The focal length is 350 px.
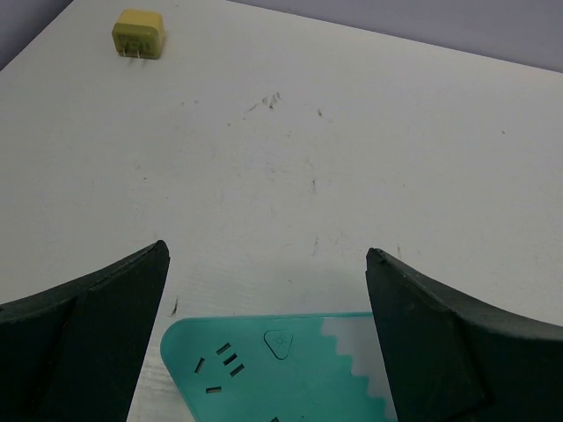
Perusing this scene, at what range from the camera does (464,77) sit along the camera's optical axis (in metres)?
0.41

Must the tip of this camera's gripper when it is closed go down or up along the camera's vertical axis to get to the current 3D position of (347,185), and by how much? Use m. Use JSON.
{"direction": "up", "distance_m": 0.042}

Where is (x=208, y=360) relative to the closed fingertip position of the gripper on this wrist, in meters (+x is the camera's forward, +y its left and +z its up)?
(0.027, 0.031, -0.058)

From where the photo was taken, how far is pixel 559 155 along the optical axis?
1.159 feet

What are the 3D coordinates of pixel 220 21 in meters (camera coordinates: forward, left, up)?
(0.406, 0.071, 0.228)

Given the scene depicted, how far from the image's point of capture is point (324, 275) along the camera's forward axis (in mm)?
246

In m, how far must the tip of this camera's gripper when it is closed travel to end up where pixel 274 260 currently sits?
0.10

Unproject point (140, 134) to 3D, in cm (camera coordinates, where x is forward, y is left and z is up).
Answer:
(29.6, 12.1, 6.8)

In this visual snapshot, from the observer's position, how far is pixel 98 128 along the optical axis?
29.3 cm

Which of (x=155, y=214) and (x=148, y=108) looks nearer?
(x=155, y=214)

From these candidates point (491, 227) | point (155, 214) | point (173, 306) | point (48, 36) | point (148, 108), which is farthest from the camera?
point (48, 36)

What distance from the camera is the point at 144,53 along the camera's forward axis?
34.5 centimetres

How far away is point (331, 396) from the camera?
16.7 centimetres

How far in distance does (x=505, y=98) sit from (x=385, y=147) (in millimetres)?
191

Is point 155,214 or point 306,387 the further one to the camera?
point 155,214

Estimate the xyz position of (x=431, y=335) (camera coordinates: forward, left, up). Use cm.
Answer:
(8.4, -3.7, -3.0)

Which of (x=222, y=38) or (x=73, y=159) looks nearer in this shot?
(x=73, y=159)

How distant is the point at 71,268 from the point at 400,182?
0.26 m

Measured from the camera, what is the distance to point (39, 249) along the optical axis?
0.23 m

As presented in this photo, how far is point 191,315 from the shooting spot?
8.62 inches

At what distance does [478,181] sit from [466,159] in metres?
0.03

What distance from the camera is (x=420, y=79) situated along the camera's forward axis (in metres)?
0.39

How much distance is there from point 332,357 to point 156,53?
329mm

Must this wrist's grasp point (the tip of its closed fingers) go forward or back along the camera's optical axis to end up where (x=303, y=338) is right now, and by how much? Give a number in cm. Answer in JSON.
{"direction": "forward", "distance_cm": 3.1}

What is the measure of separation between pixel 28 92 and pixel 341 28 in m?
0.35

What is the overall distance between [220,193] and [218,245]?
46 millimetres

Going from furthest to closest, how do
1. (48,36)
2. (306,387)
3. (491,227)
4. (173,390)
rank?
1. (48,36)
2. (491,227)
3. (173,390)
4. (306,387)
